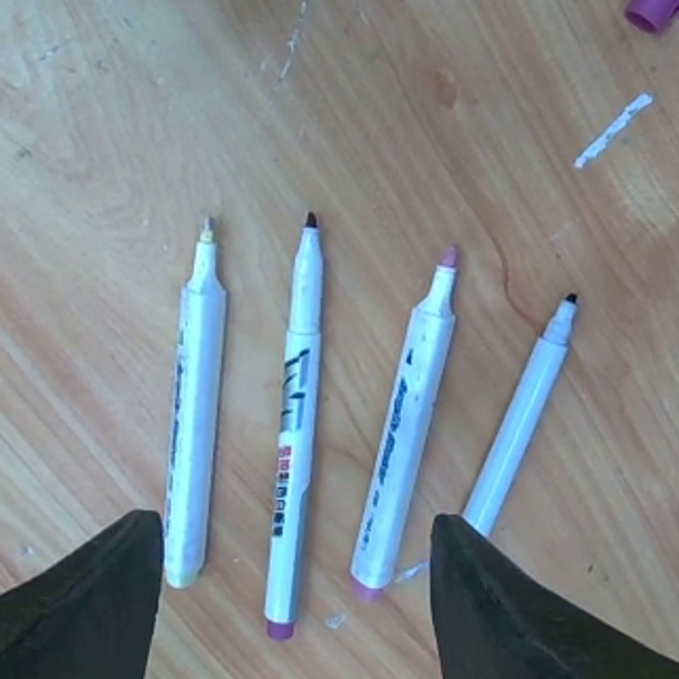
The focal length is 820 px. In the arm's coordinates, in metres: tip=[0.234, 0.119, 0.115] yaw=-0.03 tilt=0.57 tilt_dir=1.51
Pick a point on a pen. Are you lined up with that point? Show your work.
Pen: pixel (304, 306)
Spot straight below the gripper: (299, 400)
Error right in the picture ≈ 0.001 m
Error up in the picture ≈ 0.027 m
Picture right, in the arm's axes = (cos(yaw), sin(yaw)) = (cos(-0.03), sin(-0.03)) = (1.000, -0.030)
Picture up, in the arm's axes = (-sin(yaw), cos(yaw)) = (0.030, 1.000)
Move = error right * picture right + error up * picture up = 0.001 * (1.000, -0.030) + 0.027 * (0.030, 1.000) = (0.002, 0.027) m
Goal = tip + move = (0.234, 0.119) + (0.002, 0.027) = (0.236, 0.146) m
Distance to move = sqrt(0.002^2 + 0.027^2) = 0.027 m
Lined up (within 0.02 m)? 0.027 >= 0.02, so no
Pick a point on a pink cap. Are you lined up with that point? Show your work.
Pink cap: pixel (656, 11)
Spot straight below the gripper: (299, 400)
Error right in the picture ≈ 0.091 m
Error up in the picture ≈ 0.104 m
Picture right, in the arm's axes = (cos(yaw), sin(yaw)) = (cos(-0.03), sin(-0.03)) = (1.000, -0.030)
Picture up, in the arm's axes = (-sin(yaw), cos(yaw)) = (0.030, 1.000)
Move = error right * picture right + error up * picture up = 0.091 * (1.000, -0.030) + 0.104 * (0.030, 1.000) = (0.094, 0.101) m
Goal = tip + move = (0.234, 0.119) + (0.094, 0.101) = (0.328, 0.220) m
Distance to move = sqrt(0.094^2 + 0.101^2) = 0.138 m
Lined up (within 0.02 m)? 0.138 >= 0.02, so no
